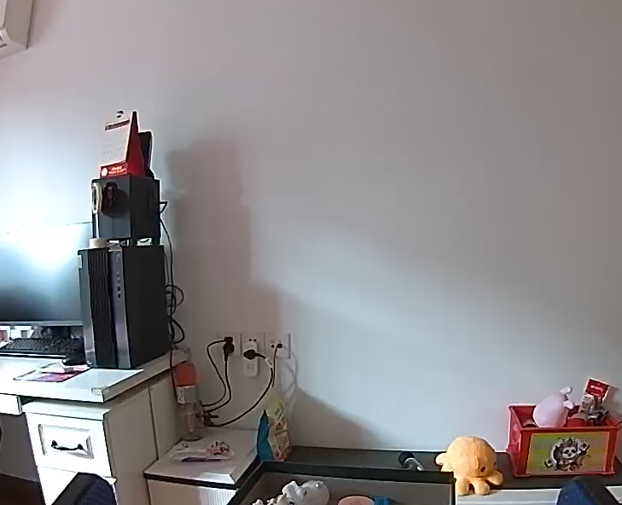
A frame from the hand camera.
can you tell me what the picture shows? a white desk with a computer on the left against a plain wall, with an orange plush octopus and a red box of toys over on the right.
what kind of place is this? a room with a computer desk
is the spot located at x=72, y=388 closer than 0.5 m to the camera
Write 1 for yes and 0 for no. 0
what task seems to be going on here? maybe sorting or tidying toys
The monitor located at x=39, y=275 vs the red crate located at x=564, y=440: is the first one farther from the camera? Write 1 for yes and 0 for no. 1
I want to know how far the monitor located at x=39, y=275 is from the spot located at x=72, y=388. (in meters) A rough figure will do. 0.6
